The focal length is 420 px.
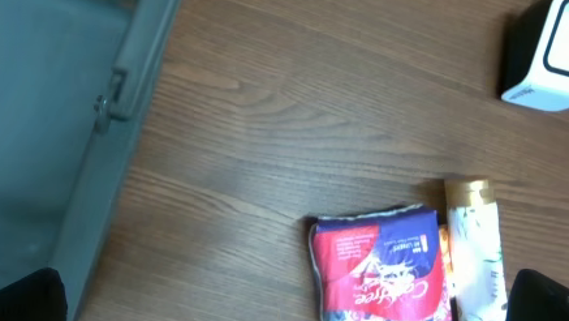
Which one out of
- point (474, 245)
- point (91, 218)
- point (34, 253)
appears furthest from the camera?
point (474, 245)

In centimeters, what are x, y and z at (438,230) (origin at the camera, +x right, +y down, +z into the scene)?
(16.0, 7.2, 44.4)

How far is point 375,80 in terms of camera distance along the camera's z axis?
0.502 metres

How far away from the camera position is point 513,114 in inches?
20.98

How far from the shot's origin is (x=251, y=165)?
465 mm

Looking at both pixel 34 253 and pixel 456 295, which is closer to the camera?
pixel 34 253

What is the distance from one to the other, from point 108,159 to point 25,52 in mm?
290

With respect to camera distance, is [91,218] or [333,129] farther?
[333,129]

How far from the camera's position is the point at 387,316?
0.417 m

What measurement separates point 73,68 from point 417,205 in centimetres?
40.8

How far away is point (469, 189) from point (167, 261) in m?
0.323

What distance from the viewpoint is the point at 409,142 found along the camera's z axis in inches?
19.80

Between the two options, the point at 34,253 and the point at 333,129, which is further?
the point at 333,129

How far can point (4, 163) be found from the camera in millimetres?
415

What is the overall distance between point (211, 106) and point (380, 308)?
0.271 m

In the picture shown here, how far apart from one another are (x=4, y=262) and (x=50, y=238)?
0.046m

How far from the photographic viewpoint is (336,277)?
414 millimetres

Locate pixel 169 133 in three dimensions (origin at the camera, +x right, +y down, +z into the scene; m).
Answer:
(-0.123, -0.029, 0.452)

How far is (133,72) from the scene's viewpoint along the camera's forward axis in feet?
0.662

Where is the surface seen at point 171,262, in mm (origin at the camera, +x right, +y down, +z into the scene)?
(-117, 105, 441)

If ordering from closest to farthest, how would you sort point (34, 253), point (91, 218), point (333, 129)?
point (91, 218), point (34, 253), point (333, 129)

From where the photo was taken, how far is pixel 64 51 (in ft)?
1.426
